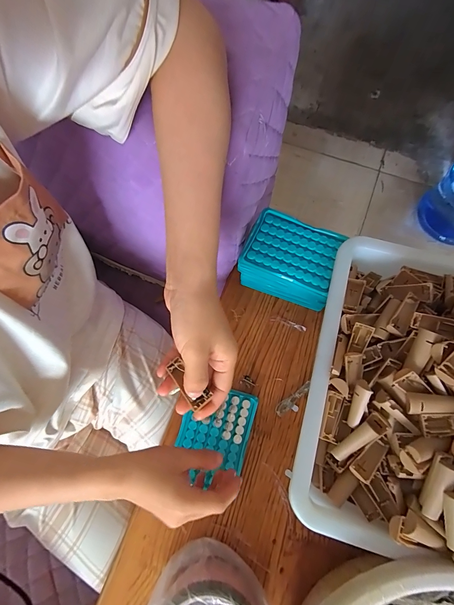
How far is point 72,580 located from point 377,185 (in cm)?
137.7

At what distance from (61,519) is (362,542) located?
1.193ft

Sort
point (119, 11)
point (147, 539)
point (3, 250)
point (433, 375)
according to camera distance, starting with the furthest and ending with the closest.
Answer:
point (147, 539) > point (433, 375) > point (3, 250) > point (119, 11)

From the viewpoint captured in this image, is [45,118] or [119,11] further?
[45,118]

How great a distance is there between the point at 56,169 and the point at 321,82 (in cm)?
136.5

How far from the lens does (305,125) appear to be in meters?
1.224

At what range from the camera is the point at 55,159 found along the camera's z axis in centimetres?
36.7

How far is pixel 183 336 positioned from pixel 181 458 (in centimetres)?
15.7

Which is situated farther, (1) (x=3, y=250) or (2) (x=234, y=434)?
(2) (x=234, y=434)

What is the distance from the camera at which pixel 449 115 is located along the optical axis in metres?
1.163

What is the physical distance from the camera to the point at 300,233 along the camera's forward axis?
412 mm

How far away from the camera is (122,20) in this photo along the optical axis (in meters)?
0.205

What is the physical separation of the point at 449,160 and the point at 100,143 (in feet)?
4.275

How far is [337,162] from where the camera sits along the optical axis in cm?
117.5

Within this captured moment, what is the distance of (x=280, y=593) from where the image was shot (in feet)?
1.200

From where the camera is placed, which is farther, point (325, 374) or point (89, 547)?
point (89, 547)

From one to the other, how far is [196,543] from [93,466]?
182 mm

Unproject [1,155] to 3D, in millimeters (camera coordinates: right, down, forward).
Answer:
(-170, -112, 225)

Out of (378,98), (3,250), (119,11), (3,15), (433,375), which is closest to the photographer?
(3,15)

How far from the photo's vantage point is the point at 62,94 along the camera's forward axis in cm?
23.4

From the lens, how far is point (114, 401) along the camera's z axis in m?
0.426

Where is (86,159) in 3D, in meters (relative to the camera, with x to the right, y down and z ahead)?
(-0.165, -0.169, 0.350)

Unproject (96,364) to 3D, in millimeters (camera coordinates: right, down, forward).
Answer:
(-182, 86, 414)
